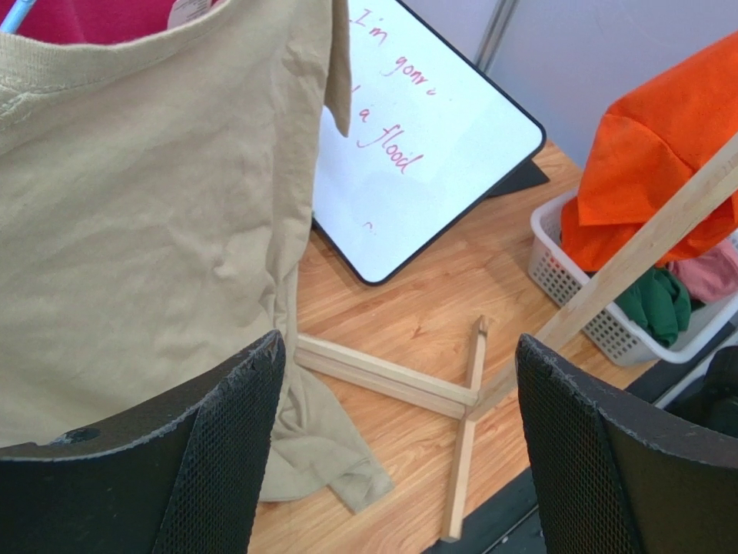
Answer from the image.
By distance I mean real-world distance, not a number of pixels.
est. distance the spot at pixel (719, 322) to the spot at pixel (254, 138): 23.9 inches
est. distance the spot at pixel (423, 216) to the spot at pixel (393, 211): 1.5 inches
est. distance the spot at pixel (154, 355) to the spot at pixel (470, 176): 17.0 inches
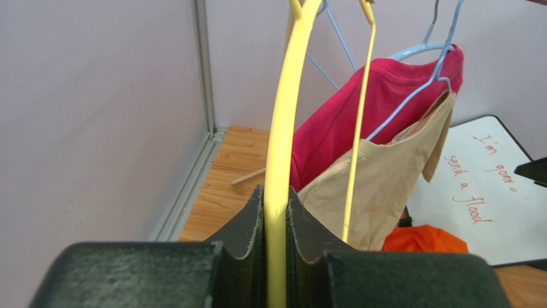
est. distance the spot at pixel (33, 82) to the spot at pixel (166, 171): 15.7 inches
est. distance the spot at pixel (164, 204) to the spot at pixel (163, 193): 1.3 inches
est. distance the spot at pixel (172, 292) to the spot at pixel (464, 113): 37.7 inches
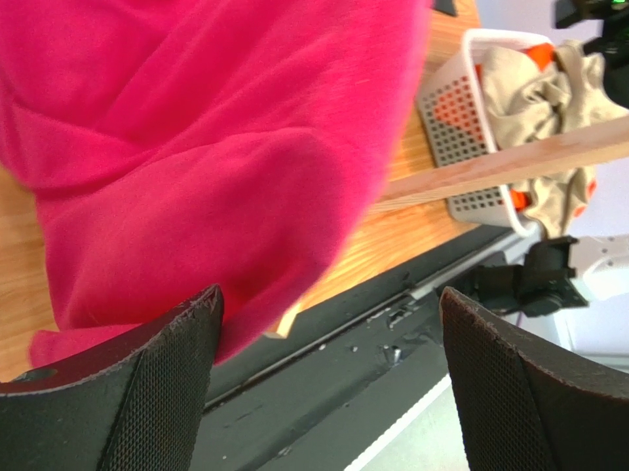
est. distance the spot at pixel (272, 268) to the spot at pixel (388, 135): 2.2 inches
est. distance the spot at pixel (406, 252) to the spot at pixel (246, 227): 16.1 inches
est. distance the spot at pixel (99, 133) to the spot at pixel (508, 423): 9.9 inches
